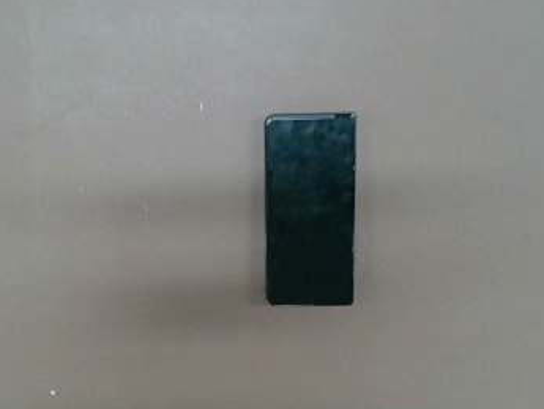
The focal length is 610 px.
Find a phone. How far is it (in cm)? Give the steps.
Position in the image: (311, 149)
Opposite edges: (310, 114), (310, 303)
Apparent span = 303 - 114 = 189 px
Actual span ~ 15.4 cm
Depth = focal length * actual span / apparent span = 610 * 15.4 / 189 = 49.7 cm
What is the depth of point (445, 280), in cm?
51.0
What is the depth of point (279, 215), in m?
0.49
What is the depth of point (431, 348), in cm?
52.2
